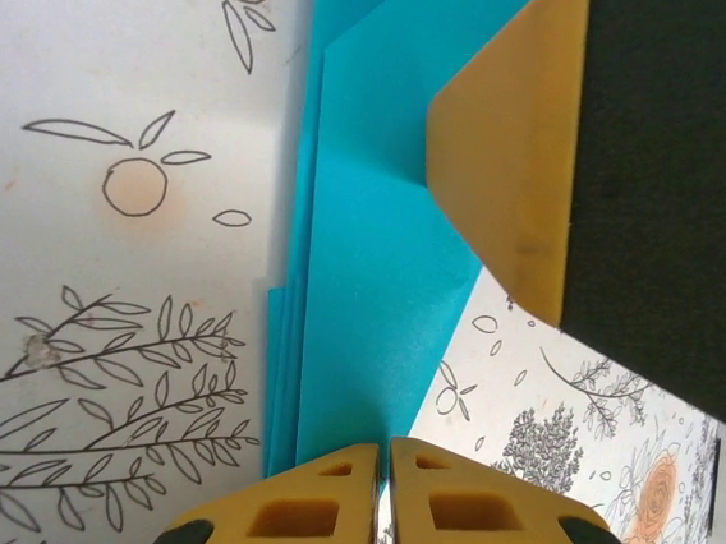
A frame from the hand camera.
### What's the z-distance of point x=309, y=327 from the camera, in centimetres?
8.7cm from the camera.

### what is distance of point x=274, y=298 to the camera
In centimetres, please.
It's 8.4cm away.

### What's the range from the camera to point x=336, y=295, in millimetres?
Roughly 89mm from the viewpoint.

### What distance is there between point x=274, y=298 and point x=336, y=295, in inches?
Somewhere around 0.4in.

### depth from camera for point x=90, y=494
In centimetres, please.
7.0cm, roughly.

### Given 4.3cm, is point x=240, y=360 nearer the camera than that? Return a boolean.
false

